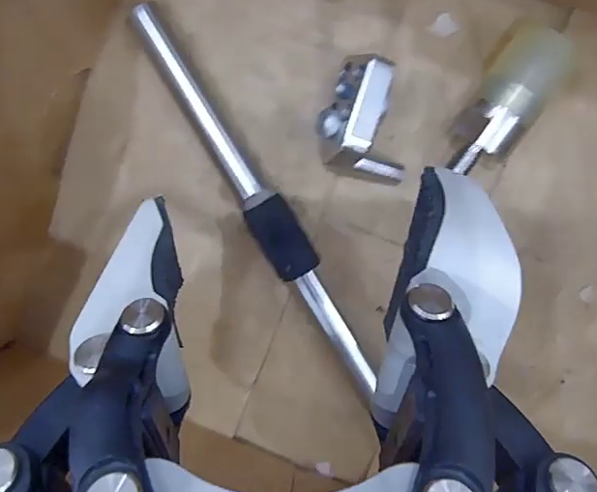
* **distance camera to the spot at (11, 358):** 0.207m
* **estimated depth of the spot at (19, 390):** 0.191m
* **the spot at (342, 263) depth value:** 0.196m
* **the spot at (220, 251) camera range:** 0.200m
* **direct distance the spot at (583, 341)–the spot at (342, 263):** 0.104m
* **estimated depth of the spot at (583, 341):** 0.190m
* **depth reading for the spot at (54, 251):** 0.208m
